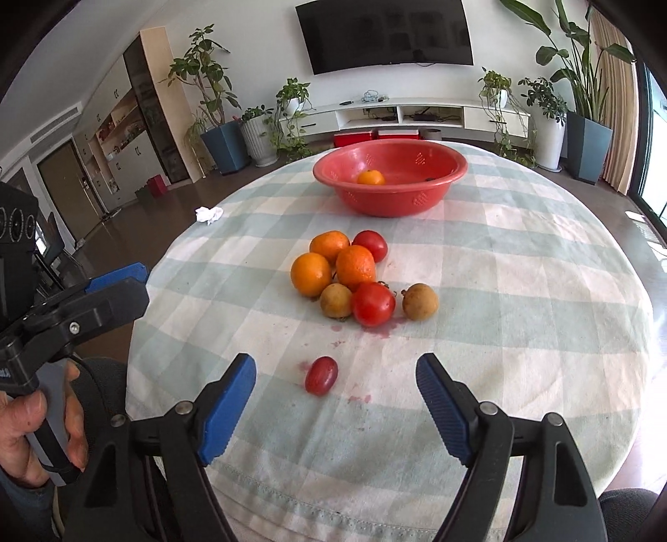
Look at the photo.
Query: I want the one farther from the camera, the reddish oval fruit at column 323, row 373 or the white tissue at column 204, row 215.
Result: white tissue
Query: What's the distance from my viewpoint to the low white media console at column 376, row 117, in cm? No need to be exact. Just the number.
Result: 185
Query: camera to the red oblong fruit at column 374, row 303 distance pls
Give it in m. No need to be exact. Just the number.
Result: 0.18
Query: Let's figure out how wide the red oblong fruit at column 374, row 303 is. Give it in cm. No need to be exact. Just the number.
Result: 3
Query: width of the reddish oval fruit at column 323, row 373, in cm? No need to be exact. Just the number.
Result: 2
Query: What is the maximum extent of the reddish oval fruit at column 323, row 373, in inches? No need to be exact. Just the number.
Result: 1
